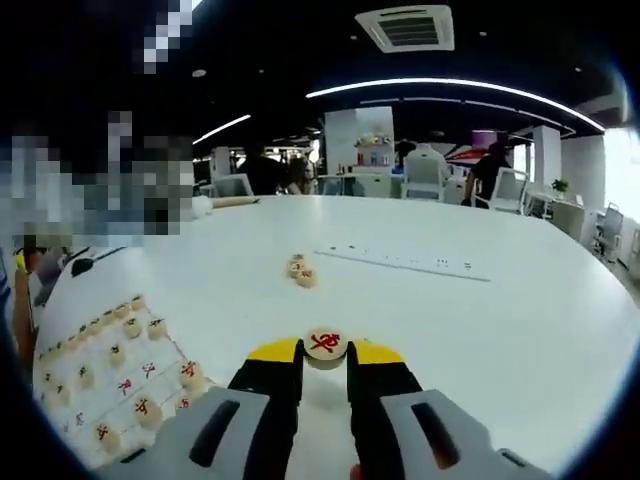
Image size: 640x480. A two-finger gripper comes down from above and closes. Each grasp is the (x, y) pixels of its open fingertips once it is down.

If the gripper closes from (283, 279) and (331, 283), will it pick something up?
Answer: Yes

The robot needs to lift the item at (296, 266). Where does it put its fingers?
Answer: [[282, 275], [314, 268]]

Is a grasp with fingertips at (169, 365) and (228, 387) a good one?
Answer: Yes

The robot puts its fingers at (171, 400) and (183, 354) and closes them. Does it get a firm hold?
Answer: No

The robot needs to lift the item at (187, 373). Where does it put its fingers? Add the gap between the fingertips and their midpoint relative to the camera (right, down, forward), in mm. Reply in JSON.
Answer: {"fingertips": [[174, 391], [213, 364]], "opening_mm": 47, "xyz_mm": [-108, 113, 123]}

